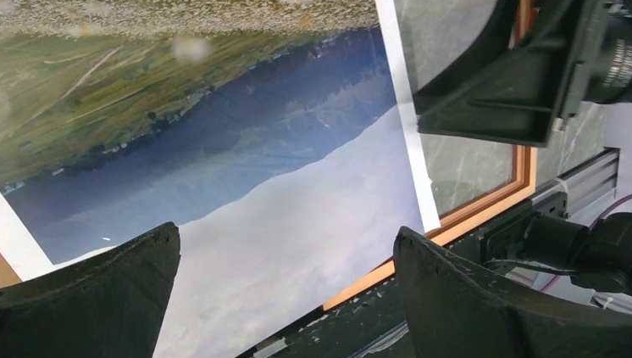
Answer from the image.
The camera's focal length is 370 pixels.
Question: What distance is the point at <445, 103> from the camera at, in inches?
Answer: 10.0 inches.

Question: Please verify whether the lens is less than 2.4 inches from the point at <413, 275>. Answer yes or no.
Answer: No.

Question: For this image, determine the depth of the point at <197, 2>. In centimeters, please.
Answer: 22.1 centimeters.

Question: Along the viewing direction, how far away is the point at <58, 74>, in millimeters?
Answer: 189 millimeters.

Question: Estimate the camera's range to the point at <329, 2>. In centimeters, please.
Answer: 26.1 centimeters.

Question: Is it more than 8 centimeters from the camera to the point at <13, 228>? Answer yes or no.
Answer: Yes.

